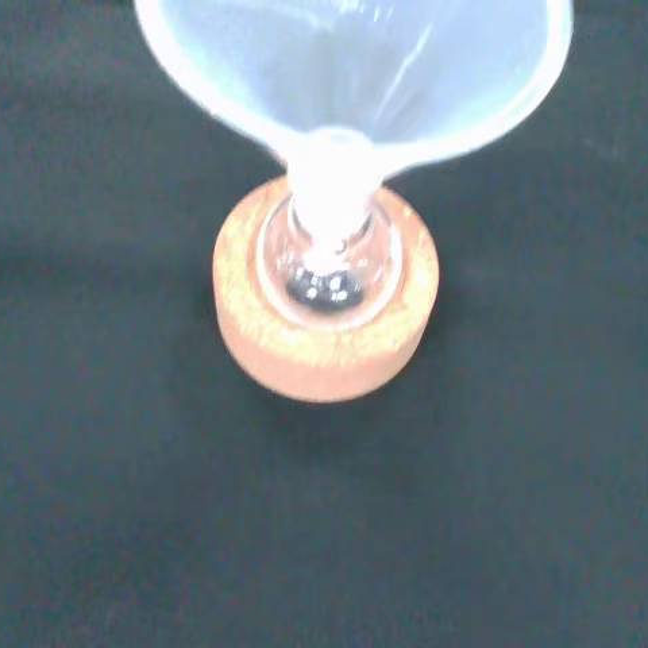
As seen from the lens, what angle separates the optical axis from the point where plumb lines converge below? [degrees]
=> 26
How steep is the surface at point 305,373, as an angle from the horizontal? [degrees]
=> 84
